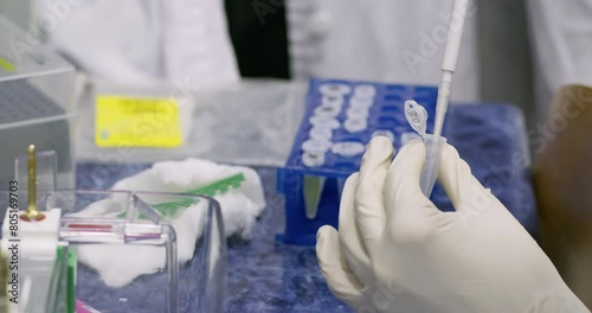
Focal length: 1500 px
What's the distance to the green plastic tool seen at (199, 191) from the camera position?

101.7 centimeters.

